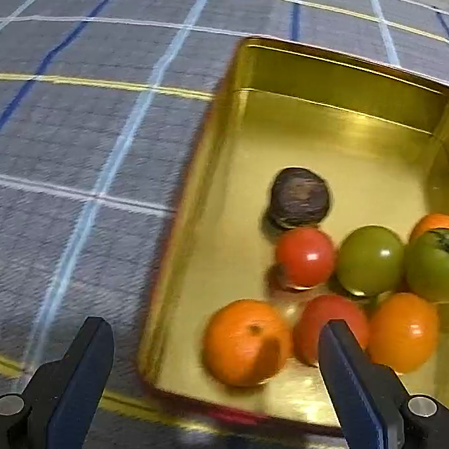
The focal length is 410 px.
- Find the true width of the orange at pixel x=246, y=336. Give it in cm. Reply in plain English.
- From the image, the width of the orange at pixel x=246, y=336 is estimated at 3.7 cm.
- Report the point-to-point distance between the green tomato at pixel x=441, y=261 and the orange at pixel x=246, y=336. Give it in cm. Reply in plain English.
- The green tomato at pixel x=441, y=261 and the orange at pixel x=246, y=336 are 9.2 cm apart.
- Depth to the orange at pixel x=246, y=336, please. Give it in cm. Reply in plain English.
- In this image, the depth of the orange at pixel x=246, y=336 is roughly 15.9 cm.
